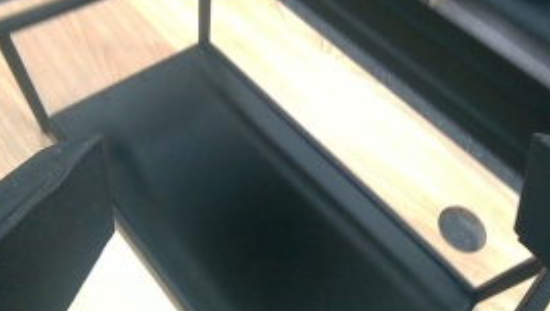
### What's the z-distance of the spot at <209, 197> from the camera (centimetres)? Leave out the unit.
41.3

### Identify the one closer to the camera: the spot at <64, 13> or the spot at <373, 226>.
spot at <64, 13>

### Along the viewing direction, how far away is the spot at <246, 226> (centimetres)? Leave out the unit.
40.4

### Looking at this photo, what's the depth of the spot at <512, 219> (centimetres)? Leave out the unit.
45.5

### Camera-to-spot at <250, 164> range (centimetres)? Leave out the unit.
43.8

